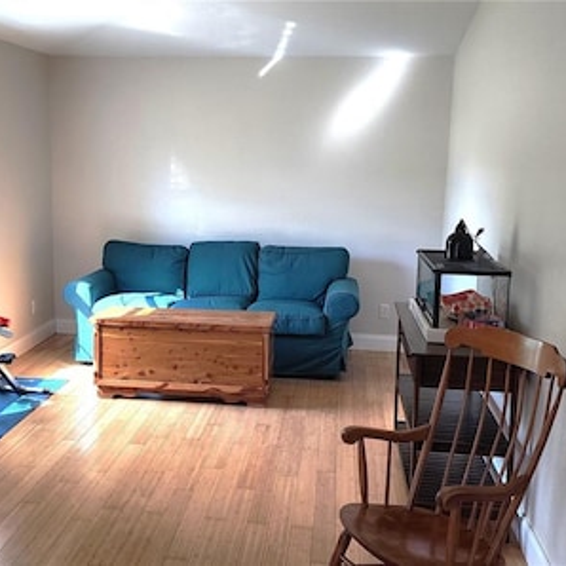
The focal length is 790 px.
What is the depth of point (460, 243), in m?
3.416
